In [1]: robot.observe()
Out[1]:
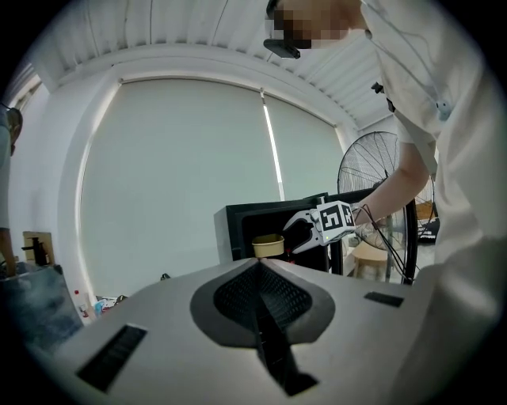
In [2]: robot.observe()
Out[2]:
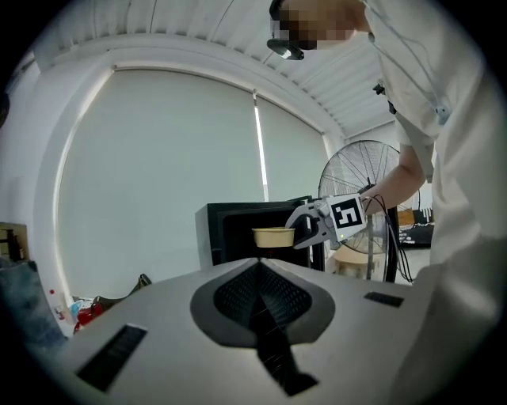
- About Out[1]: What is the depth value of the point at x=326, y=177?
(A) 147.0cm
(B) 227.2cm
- A
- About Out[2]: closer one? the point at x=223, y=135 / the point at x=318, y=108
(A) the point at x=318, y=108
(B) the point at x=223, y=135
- B
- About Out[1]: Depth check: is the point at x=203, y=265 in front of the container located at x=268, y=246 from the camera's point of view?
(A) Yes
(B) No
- B
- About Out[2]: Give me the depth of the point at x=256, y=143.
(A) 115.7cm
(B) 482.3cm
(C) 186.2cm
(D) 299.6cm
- A
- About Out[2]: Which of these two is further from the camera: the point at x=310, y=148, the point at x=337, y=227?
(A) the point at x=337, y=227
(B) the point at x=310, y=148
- B
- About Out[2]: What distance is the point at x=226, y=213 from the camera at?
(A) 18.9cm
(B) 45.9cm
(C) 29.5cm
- C
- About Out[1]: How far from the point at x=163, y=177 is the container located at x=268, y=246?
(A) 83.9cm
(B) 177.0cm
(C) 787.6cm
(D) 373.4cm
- A
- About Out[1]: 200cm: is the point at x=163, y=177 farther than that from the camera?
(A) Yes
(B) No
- B
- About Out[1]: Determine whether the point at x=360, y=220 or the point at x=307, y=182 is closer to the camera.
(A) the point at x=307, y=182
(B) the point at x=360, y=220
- B
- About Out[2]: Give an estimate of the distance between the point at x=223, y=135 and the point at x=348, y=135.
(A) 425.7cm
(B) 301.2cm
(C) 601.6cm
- B
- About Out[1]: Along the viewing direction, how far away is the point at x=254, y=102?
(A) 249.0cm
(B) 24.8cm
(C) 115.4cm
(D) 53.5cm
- C
